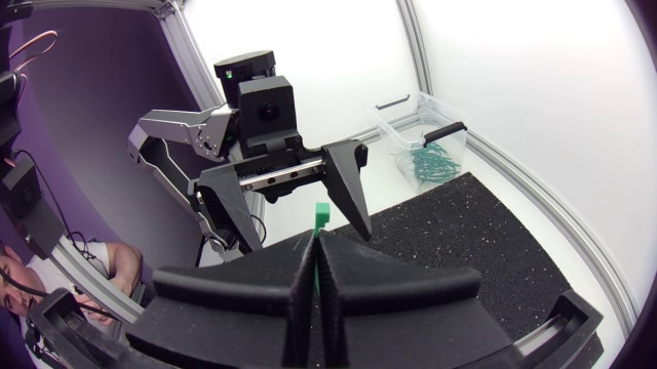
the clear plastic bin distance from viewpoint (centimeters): 43.4
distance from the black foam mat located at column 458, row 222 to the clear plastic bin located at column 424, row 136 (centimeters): 19.9
